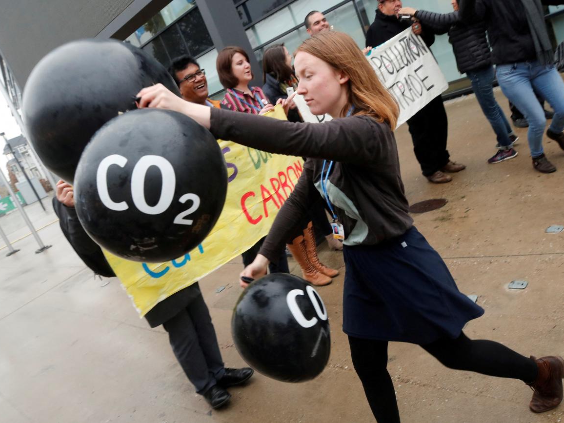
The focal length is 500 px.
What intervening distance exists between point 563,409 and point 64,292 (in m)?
7.28

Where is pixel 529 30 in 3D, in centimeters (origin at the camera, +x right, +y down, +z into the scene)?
(218, -160, 431)

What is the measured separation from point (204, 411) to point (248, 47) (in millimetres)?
6562

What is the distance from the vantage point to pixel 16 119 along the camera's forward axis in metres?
11.9

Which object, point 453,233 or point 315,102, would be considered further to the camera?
point 453,233

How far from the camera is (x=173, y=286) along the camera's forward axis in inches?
122

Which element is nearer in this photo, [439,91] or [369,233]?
[369,233]

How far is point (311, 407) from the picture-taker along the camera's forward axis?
300 centimetres

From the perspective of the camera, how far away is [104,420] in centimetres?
373

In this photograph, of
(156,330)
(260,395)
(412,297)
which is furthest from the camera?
(156,330)

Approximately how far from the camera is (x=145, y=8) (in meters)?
7.85

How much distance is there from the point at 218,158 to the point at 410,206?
4.09 metres

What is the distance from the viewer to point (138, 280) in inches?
119

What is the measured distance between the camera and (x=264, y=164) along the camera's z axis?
4095 mm

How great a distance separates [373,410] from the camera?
219 centimetres

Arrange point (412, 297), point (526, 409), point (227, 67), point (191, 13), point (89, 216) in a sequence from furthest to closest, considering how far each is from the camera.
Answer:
point (191, 13) → point (227, 67) → point (526, 409) → point (412, 297) → point (89, 216)

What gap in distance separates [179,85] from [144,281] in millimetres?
1624

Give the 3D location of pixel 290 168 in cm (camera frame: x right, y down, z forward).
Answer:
(7, -38, 431)

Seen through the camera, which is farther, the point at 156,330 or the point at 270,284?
the point at 156,330

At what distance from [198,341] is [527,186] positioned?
3283 millimetres

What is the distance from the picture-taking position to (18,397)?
465 centimetres

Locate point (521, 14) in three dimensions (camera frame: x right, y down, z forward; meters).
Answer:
(2.10, -1.73, 4.30)

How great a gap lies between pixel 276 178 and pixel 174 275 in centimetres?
138
